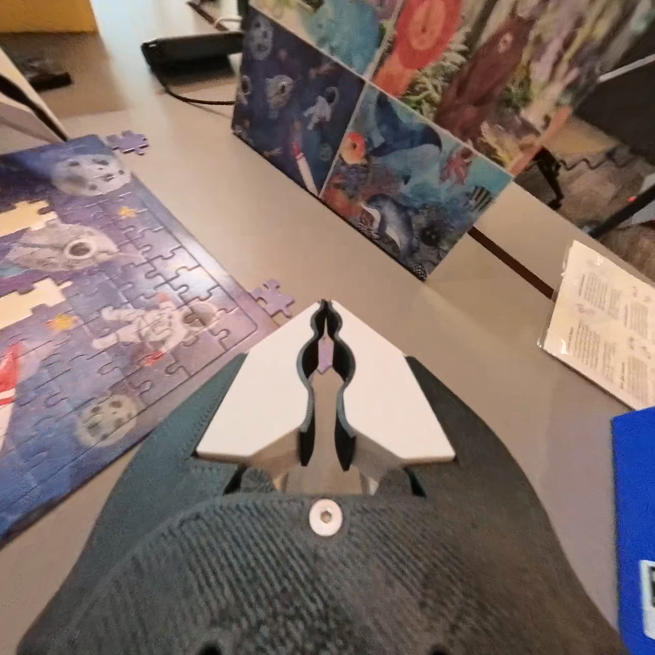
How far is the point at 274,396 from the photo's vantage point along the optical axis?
79 mm

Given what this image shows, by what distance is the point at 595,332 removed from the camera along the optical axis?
300 mm

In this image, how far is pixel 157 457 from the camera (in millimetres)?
63

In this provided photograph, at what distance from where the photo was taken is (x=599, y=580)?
18.7 centimetres

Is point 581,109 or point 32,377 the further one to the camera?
point 581,109

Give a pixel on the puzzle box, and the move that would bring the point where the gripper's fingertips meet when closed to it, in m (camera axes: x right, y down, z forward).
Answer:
(353, 124), offset (0.025, -0.177, 0.106)

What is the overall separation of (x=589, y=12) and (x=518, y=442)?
28.5 centimetres

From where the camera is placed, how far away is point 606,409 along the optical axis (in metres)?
0.256

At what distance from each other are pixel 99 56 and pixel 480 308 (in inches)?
22.09

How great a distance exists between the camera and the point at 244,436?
0.223 ft

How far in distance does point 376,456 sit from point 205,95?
0.479 meters

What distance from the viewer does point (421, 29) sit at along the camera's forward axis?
206mm

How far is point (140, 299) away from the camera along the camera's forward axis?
0.216m

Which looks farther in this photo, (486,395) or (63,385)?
(486,395)

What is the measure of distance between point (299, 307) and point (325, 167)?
0.161 metres

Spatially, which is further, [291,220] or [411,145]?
[291,220]

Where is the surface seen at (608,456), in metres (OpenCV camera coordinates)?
(0.239, 0.110, 0.234)

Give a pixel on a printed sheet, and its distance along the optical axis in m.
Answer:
(609,325), 0.309 m

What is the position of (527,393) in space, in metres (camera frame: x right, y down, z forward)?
(0.180, 0.060, 0.248)
